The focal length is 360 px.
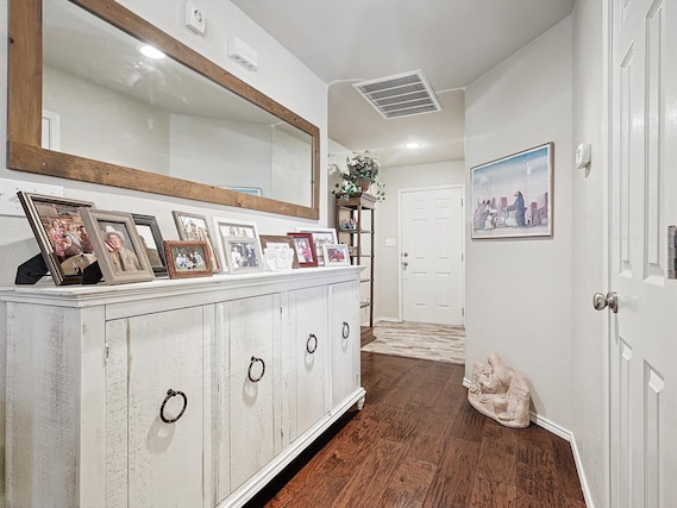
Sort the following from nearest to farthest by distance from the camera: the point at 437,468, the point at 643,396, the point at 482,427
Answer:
the point at 643,396 → the point at 437,468 → the point at 482,427

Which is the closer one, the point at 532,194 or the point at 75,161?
the point at 75,161

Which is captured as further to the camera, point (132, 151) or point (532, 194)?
point (532, 194)

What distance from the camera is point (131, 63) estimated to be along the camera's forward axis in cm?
146

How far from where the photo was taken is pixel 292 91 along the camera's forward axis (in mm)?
2423

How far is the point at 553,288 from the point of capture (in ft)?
7.10

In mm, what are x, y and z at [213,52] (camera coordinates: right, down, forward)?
(-630, -1016, 1800)

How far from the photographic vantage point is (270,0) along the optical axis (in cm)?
189

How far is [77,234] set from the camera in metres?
1.10

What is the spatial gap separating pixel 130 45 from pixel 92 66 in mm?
193

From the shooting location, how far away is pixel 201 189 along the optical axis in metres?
1.71

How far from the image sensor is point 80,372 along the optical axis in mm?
903

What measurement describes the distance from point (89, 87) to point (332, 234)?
1.63m

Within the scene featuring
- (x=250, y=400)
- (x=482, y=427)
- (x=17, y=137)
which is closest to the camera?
(x=17, y=137)

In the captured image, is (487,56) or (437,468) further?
(487,56)

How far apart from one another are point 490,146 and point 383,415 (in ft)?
6.85

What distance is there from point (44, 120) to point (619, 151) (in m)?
1.84

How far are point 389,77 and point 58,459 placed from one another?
111 inches

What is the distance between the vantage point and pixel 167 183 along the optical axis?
5.10 feet

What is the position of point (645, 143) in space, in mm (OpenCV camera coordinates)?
(734, -265, 843)

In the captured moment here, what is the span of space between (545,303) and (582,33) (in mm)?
1480

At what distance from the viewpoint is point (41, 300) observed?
96 cm

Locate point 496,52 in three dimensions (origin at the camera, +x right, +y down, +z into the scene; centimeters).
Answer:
(109, -138, 243)
